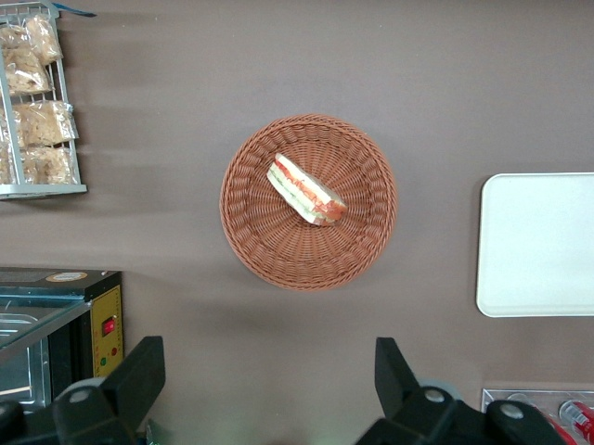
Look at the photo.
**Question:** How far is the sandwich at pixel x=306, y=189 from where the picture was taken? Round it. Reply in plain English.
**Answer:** The z-distance from the camera to the sandwich at pixel x=306, y=189 is 21 inches.

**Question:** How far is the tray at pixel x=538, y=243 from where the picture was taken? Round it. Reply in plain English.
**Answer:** The z-distance from the camera to the tray at pixel x=538, y=243 is 26 inches.

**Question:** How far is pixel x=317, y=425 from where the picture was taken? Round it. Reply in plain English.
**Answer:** The z-distance from the camera to pixel x=317, y=425 is 28 inches.

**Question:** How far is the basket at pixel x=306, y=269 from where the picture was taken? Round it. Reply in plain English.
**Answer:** The z-distance from the camera to the basket at pixel x=306, y=269 is 25 inches.

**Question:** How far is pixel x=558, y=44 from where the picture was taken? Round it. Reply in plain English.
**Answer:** The z-distance from the camera to pixel x=558, y=44 is 24 inches.

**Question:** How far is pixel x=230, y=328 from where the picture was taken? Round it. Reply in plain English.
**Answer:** The z-distance from the camera to pixel x=230, y=328 is 27 inches.

